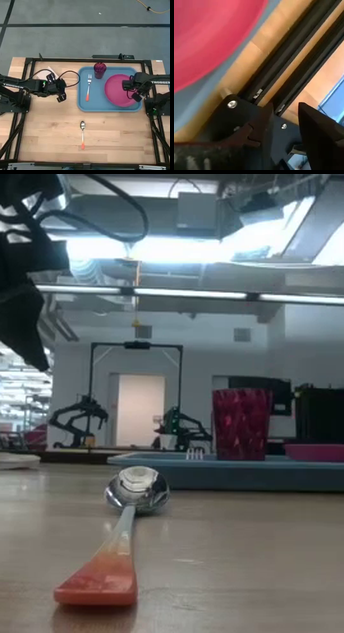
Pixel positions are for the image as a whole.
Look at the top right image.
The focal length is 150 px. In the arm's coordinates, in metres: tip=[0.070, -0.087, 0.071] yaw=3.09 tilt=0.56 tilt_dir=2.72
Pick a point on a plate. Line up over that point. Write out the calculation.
Plate: pixel (177, 42)
Going straight down, the gripper lands at: (241, 64)
Offset right in the picture ≈ -0.055 m
Offset up in the picture ≈ 0.035 m
Picture right, in the arm's axes = (cos(yaw), sin(yaw)) = (cos(3.09), sin(3.09)) = (-0.999, 0.052)
Picture up, in the arm's axes = (-sin(yaw), cos(yaw)) = (-0.052, -0.999)
Move = offset right * picture right + offset up * picture up = -0.055 * (-0.999, 0.052) + 0.035 * (-0.052, -0.999) = (0.053, -0.038) m
New position = tip + move = (0.070, -0.087) + (0.053, -0.038) = (0.123, -0.125) m
Distance to move = sqrt(0.053^2 + (-0.038)^2) = 0.065 m
Lined up already (within 0.02 m)? 0.065 >= 0.02, so no
